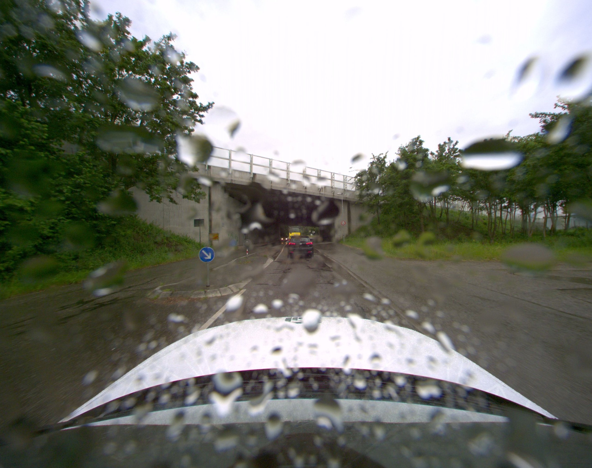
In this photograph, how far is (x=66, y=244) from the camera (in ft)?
28.3

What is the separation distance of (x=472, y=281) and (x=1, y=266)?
48.5 ft

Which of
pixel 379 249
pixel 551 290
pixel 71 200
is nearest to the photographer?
pixel 551 290

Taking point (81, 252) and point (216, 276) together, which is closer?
point (216, 276)

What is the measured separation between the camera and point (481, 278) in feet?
22.0

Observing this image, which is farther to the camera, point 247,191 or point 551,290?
point 247,191

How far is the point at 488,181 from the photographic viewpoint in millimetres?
20159

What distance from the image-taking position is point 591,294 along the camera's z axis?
15.9ft

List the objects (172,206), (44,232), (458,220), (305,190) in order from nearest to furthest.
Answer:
(44,232) < (172,206) < (305,190) < (458,220)

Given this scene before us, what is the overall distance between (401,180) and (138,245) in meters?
21.2

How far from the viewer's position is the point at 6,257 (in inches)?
277

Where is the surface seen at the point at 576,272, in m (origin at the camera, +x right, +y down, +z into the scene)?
(9.03, 1.30, 7.24)

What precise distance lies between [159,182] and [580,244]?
2420 centimetres

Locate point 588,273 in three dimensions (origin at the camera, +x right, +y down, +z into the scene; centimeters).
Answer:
(906, 128, 697)

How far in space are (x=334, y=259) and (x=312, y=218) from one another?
4822cm

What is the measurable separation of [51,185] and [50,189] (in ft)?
3.74

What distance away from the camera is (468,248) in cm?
1175

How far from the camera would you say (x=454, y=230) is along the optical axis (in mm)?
30819

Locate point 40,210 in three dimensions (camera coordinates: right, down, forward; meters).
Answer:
(-9.00, -0.76, 7.69)

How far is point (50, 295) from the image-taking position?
6153 mm

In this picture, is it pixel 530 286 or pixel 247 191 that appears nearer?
pixel 530 286

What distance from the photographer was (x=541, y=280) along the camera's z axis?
633 cm

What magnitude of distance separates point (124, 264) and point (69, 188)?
369 cm
